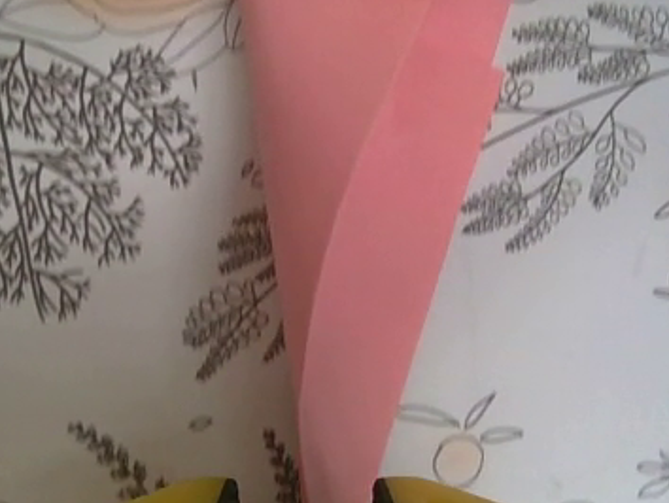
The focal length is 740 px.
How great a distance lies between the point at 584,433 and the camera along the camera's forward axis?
123mm

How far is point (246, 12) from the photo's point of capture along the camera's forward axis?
0.382 ft

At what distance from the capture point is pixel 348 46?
119 mm

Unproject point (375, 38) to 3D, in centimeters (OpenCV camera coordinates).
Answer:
(0.7, -3.5, 12.1)

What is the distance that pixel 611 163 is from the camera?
0.132 metres

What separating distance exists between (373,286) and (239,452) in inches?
1.29

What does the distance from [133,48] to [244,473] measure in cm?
6.8

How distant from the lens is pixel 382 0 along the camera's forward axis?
4.78 inches

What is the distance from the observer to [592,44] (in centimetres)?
13.4

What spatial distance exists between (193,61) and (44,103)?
24 mm

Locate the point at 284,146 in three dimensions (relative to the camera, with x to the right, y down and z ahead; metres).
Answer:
(-0.008, -0.017, 0.116)

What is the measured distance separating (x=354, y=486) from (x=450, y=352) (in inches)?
1.02

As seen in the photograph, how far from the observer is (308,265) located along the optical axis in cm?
11.5

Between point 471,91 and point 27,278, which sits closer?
point 27,278

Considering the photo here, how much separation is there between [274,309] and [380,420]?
0.94 inches

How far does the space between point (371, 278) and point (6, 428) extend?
0.059 m

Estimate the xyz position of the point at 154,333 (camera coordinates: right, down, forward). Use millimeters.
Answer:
(-27, 12, 109)

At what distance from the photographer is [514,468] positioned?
12.0cm

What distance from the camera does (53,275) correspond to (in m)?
0.107
